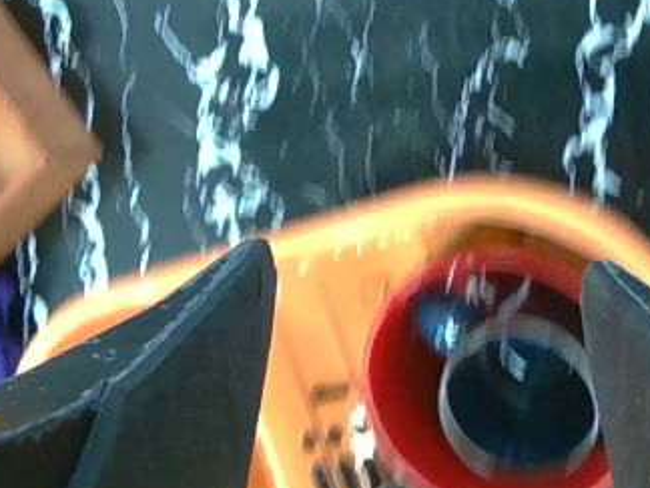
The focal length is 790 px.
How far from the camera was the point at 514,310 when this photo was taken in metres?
0.303

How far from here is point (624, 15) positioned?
365 millimetres

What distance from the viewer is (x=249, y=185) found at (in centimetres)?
46.9

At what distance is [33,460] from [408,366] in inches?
10.22

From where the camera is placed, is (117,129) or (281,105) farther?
(117,129)

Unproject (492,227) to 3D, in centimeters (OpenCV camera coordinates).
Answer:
(6.3, -0.6, 29.1)

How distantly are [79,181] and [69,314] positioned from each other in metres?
0.221

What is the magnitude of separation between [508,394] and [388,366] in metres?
0.054

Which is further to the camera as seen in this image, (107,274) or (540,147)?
(107,274)

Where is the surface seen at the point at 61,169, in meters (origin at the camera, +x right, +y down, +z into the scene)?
(-0.155, -0.045, 0.488)

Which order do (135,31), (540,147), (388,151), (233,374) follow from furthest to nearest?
1. (135,31)
2. (388,151)
3. (540,147)
4. (233,374)

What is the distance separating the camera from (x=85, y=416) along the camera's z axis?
80mm

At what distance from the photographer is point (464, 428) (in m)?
0.317

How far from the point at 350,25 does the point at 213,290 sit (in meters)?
0.329

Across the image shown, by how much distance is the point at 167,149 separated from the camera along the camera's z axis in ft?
1.602

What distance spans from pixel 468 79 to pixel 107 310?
8.41 inches

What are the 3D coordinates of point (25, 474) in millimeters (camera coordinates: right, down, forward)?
(-23, 18, 67)

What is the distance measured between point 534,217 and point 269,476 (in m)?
0.286

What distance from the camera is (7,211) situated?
19.39 inches

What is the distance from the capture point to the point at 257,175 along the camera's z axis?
0.466 m

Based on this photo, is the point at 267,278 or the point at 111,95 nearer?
the point at 267,278

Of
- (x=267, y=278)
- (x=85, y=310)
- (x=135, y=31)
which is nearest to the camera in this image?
(x=267, y=278)

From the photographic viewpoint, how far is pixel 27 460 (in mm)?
67
